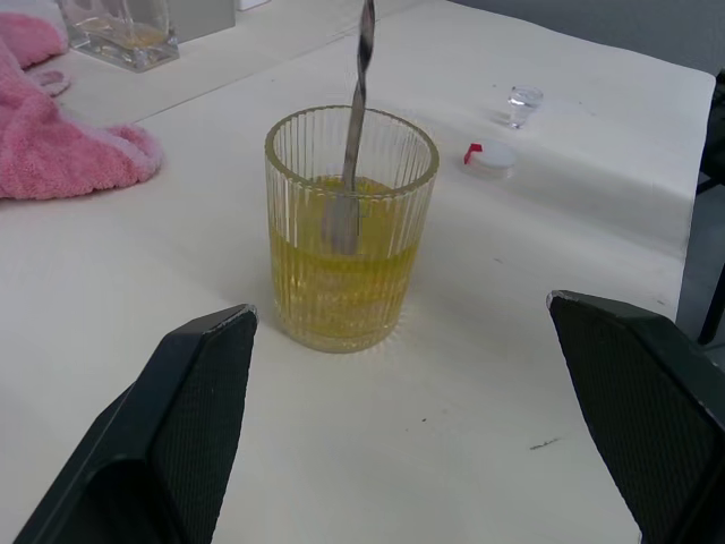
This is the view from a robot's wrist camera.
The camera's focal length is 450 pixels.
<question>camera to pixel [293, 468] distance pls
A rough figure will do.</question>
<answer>174 millimeters.</answer>
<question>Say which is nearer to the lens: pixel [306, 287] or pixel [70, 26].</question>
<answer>Pixel [306, 287].</answer>
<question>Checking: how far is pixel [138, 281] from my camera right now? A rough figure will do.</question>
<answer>235 millimeters.</answer>
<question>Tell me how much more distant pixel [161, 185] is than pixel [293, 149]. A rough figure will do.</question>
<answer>105 millimeters.</answer>
